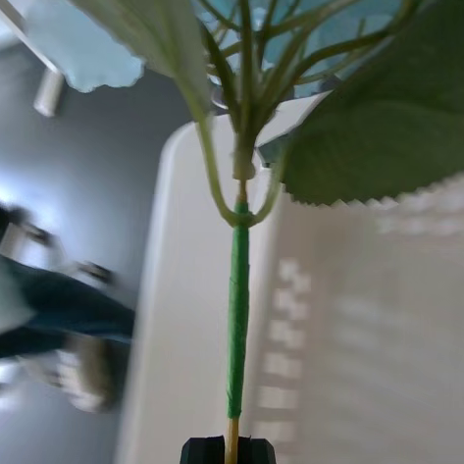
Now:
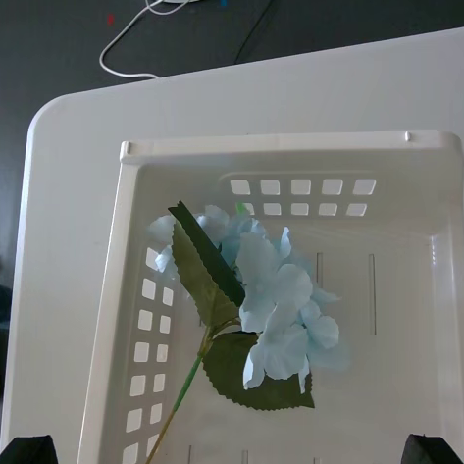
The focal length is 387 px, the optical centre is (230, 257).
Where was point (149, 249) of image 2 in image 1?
[283, 259]
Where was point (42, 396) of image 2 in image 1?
[163, 399]
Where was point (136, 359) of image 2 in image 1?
[266, 369]
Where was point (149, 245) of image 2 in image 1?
[284, 255]
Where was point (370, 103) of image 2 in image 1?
out of view
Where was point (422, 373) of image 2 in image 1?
out of view
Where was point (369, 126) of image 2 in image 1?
out of view
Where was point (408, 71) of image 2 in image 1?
out of view
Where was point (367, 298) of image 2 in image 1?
out of view
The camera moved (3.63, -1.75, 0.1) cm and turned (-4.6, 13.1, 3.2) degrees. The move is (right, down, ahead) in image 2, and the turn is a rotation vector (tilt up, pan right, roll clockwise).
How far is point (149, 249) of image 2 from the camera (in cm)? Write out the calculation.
In image 1: (283, 259)
Lens distortion: small
Without the rotation = (283, 259) rotated by (4.6, -13.1, -3.2) degrees = (193, 227)
Disparity in x = 193 - 149 = 44 px
Pixels from centre = 193 - 230 = -37 px
Depth = (focal length · move right - pixels from centre · move ahead) / disparity = (387 · 3.63 - (-37) · 0.1) / 44 = (1404.81 - (-3.7)) / 44 = 1408.51 / 44 = 32.0 cm
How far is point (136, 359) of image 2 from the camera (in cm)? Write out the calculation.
In image 1: (266, 369)
Lens distortion: small
Without the rotation = (266, 369) rotated by (4.6, -13.1, -3.2) degrees = (183, 337)
Disparity in x = 183 - 136 = 47 px
Pixels from centre = 183 - 230 = -47 px
Depth = (focal length · move right - pixels from centre · move ahead) / disparity = (387 · 3.63 - (-47) · 0.1) / 47 = (1404.81 - (-4.7)) / 47 = 1409.51 / 47 = 30.0 cm
